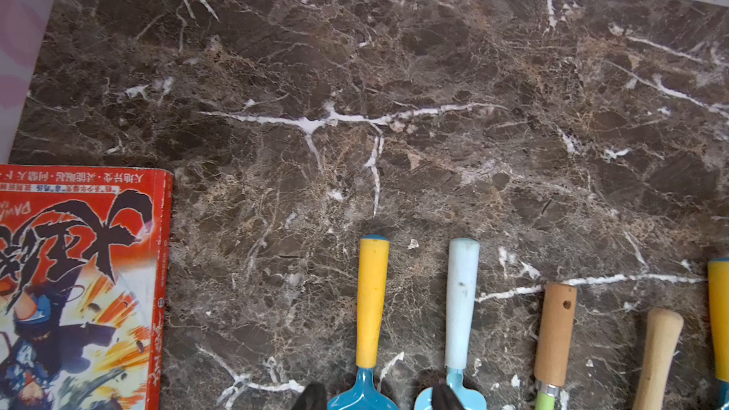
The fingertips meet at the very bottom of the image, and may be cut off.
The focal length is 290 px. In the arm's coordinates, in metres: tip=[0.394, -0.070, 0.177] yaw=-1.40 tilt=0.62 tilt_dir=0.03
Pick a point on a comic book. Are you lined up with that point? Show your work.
Comic book: at (69, 228)
Where the gripper would land if it went straight down: (361, 328)
Gap right in the picture ≈ -0.237 m
Gap up in the picture ≈ 0.077 m
Picture right, in the arm's axes = (cos(yaw), sin(yaw)) = (cos(-1.40), sin(-1.40)) = (0.170, -0.985)
Picture up, in the arm's axes = (-sin(yaw), cos(yaw)) = (0.985, 0.170)
Move = gap right · picture right + gap up · picture up = -0.237 · (0.170, -0.985) + 0.077 · (0.985, 0.170) = (0.036, 0.247) m
New position = tip + move = (0.394, -0.070) + (0.036, 0.247) = (0.430, 0.177) m
Length of the move = √(0.036² + 0.247²) = 0.250 m
Lined up (within 0.02 m)? 0.250 ≥ 0.02, so no
